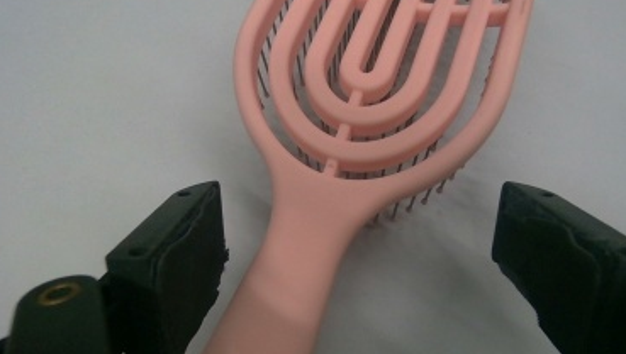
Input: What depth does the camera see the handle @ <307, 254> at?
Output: 86 mm
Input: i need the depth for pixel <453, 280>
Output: 108 mm
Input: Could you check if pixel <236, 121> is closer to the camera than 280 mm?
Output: Yes
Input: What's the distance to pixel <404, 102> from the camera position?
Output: 93 mm
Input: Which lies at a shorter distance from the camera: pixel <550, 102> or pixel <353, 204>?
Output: Pixel <353, 204>
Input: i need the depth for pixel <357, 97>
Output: 96 mm
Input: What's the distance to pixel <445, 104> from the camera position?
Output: 93 mm
